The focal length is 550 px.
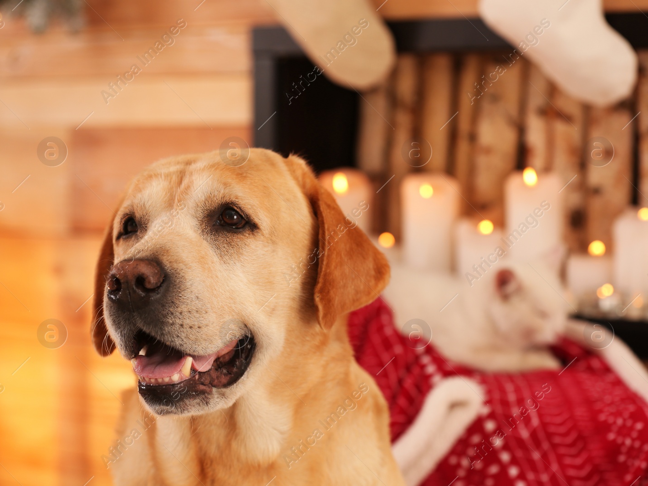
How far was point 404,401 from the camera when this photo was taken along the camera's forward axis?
161cm

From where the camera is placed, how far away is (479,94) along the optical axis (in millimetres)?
2510

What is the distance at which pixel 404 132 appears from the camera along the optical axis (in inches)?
101

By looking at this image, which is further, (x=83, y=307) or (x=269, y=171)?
(x=83, y=307)

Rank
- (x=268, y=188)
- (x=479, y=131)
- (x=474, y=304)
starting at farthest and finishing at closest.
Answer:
(x=479, y=131) → (x=474, y=304) → (x=268, y=188)

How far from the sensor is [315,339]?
1029mm

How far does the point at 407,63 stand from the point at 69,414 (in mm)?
2091

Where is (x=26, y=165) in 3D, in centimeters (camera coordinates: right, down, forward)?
(-124, -32, 227)

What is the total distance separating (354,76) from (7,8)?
133cm

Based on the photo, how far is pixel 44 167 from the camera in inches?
88.4

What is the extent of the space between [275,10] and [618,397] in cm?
157

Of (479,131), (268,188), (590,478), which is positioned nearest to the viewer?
(268,188)

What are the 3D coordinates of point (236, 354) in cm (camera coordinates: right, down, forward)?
(-15, 19, 94)

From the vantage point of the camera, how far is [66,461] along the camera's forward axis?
2.21m

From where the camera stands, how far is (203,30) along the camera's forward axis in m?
2.03

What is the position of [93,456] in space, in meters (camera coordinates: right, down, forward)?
(-0.92, 0.85, 2.18)

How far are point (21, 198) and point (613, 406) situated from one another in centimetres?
231

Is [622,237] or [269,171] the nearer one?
[269,171]

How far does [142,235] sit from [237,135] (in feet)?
3.61

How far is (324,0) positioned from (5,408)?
2.06 meters

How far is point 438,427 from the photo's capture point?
1.50 meters

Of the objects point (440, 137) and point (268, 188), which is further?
point (440, 137)

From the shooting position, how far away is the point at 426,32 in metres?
1.91
